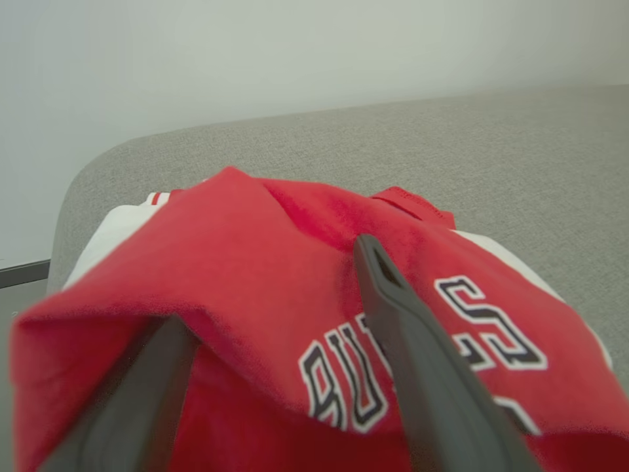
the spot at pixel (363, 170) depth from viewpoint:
27.5 cm
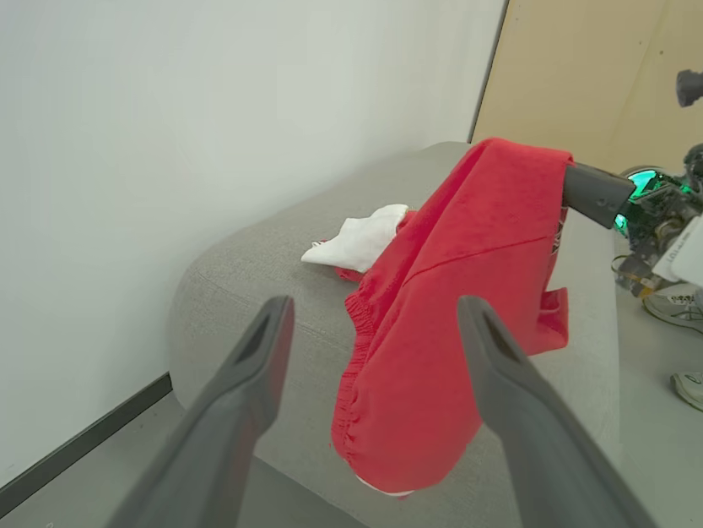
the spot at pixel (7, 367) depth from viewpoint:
50.0 cm
